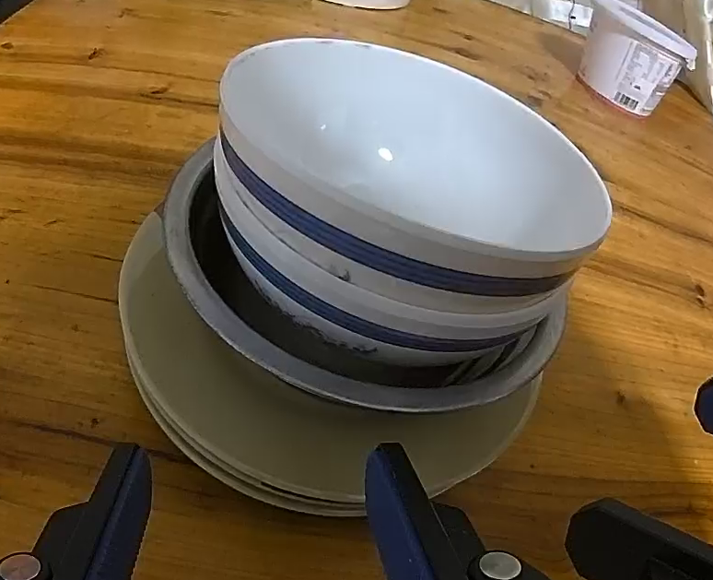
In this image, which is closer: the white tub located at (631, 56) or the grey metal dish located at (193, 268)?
The grey metal dish

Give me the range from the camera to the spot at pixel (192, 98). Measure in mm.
315 millimetres

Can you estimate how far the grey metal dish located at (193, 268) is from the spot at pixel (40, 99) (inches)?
9.0 inches

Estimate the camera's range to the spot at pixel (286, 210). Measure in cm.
11.8 centimetres

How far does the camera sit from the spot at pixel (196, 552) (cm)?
15.3 centimetres

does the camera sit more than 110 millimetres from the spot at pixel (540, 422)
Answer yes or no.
Yes

